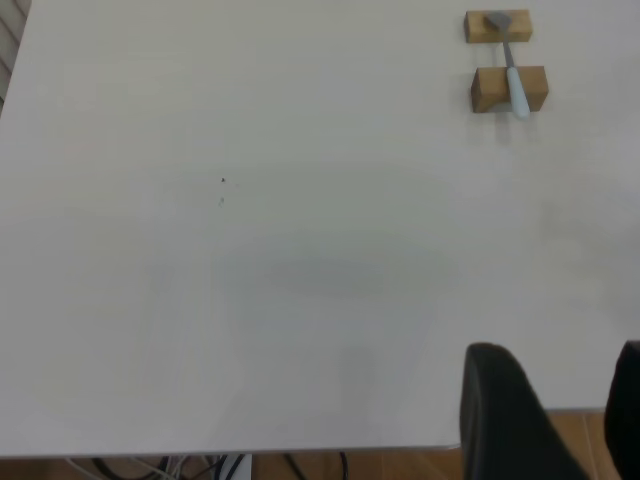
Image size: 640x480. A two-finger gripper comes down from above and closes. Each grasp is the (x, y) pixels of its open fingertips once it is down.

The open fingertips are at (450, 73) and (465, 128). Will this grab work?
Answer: No

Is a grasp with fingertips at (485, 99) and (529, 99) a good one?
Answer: No

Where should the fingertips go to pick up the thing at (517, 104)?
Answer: [[458, 98], [556, 100]]

